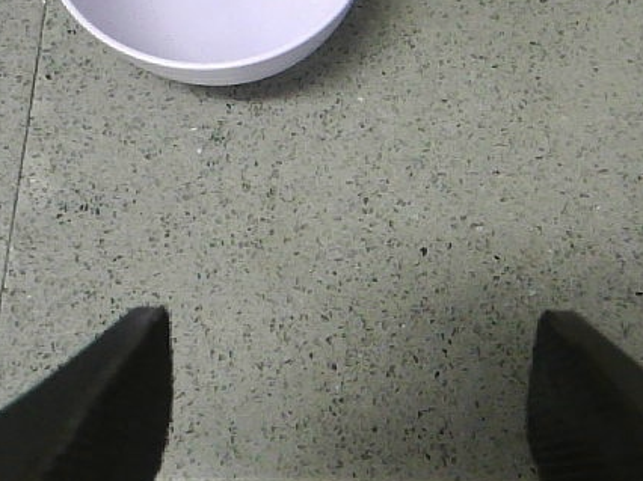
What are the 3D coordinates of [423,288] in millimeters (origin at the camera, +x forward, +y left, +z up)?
(313, -42, -20)

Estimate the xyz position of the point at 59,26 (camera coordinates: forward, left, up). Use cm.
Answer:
(34.7, 12.1, 9.9)

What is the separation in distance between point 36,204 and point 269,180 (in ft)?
0.323

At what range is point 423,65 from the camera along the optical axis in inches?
13.34

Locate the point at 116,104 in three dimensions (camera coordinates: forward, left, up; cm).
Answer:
(33.6, 9.1, 6.1)

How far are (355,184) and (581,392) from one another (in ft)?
0.758

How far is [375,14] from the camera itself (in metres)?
0.345

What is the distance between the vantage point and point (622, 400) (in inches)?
3.53

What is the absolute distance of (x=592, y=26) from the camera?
1.124 feet

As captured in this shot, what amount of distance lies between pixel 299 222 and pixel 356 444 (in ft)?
0.303

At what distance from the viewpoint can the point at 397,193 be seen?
1.063ft

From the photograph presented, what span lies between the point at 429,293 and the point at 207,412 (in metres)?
0.100

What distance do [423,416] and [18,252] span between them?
0.587ft

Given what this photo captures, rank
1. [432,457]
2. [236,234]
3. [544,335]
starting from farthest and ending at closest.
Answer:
[236,234]
[432,457]
[544,335]

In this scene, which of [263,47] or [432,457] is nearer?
[432,457]

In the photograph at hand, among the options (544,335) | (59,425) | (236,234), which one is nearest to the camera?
(59,425)

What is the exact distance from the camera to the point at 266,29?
1.093ft

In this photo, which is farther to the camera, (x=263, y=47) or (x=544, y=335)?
(x=263, y=47)

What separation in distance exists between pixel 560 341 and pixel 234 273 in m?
0.222

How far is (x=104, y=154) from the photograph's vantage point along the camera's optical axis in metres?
0.331

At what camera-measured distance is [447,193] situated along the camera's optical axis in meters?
0.323

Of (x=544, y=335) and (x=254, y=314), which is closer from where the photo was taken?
(x=544, y=335)

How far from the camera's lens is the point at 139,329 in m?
0.108
